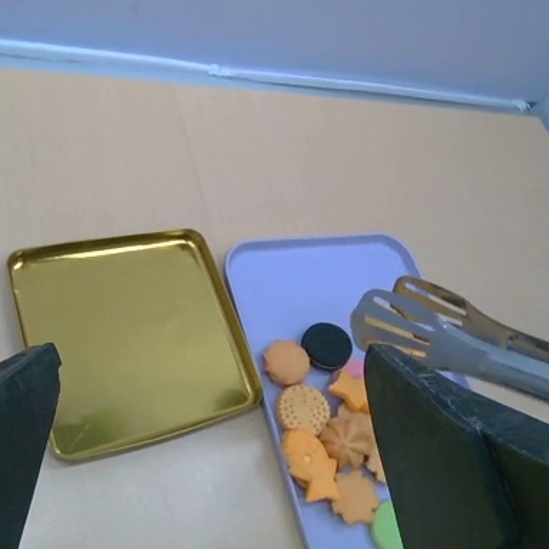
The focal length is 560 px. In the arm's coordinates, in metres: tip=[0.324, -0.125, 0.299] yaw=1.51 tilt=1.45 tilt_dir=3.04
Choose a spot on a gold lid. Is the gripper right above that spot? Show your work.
Gold lid: pixel (131, 336)
Where the gripper would land: (84, 527)
Error right in the image ≈ 0.017 m
Error up in the image ≈ 0.146 m
Image right, in the arm's axes = (cos(yaw), sin(yaw)) = (cos(1.51), sin(1.51)) = (0.061, 0.998)
Image up, in the arm's axes = (-sin(yaw), cos(yaw)) = (-0.998, 0.061)
Move = error right × image right + error up × image up = 0.017 × (0.061, 0.998) + 0.146 × (-0.998, 0.061) = (-0.145, 0.026) m
New position = tip + move = (0.324, -0.125) + (-0.145, 0.026) = (0.179, -0.099) m
Distance to move = √((-0.145)² + 0.026²) = 0.147 m
Lined up (within 0.02 m)? 0.147 ≥ 0.02, so no
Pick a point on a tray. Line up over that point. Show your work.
Tray: pixel (308, 264)
Where the gripper would land: (84, 527)
Error right in the image ≈ 0.184 m
Error up in the image ≈ 0.253 m
Image right, in the arm's axes = (cos(yaw), sin(yaw)) = (cos(1.51), sin(1.51)) = (0.061, 0.998)
Image up, in the arm's axes = (-sin(yaw), cos(yaw)) = (-0.998, 0.061)
Move = error right × image right + error up × image up = 0.184 × (0.061, 0.998) + 0.253 × (-0.998, 0.061) = (-0.241, 0.199) m
New position = tip + move = (0.324, -0.125) + (-0.241, 0.199) = (0.083, 0.074) m
Distance to move = √((-0.241)² + 0.199²) = 0.313 m
Lined up already (within 0.02 m)? 0.313 ≥ 0.02, so no
